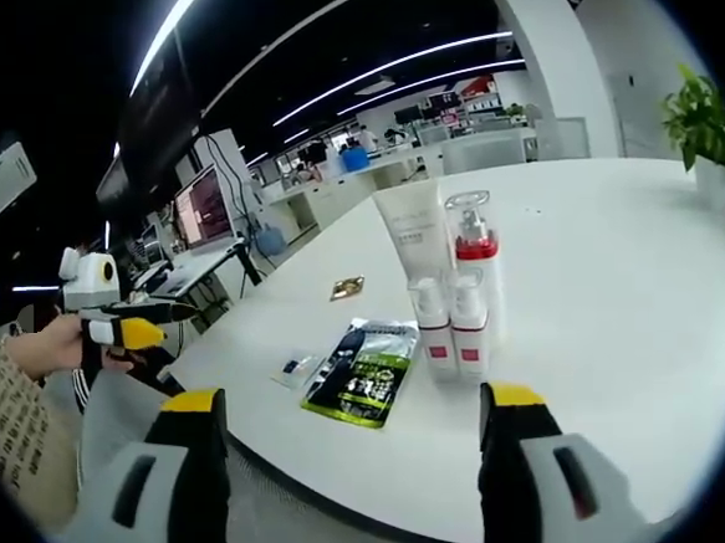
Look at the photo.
Which is closer: the bottles at pixel <455, 303>, the monitor at pixel <207, 205>? Reply in plain English. Between the bottles at pixel <455, 303> and the monitor at pixel <207, 205>, the lens is nearest to the bottles.
Tell me how far into the scene point <445, 297> sits, measured from the camera. Reply in plain English. Relative to the camera, point <445, 297> sits at a depth of 19.6 centimetres.
How much distance separates the camera from point <471, 244>? Reply in plain English. The range from the camera to point <471, 244> is 20.3 centimetres.
What distance is there between the bottles at pixel <455, 303> and the monitor at pixel <207, 205>? Reply in plain English. Measured in 3D, the distance from the bottles at pixel <455, 303> to the monitor at pixel <207, 205> is 75.4 centimetres.
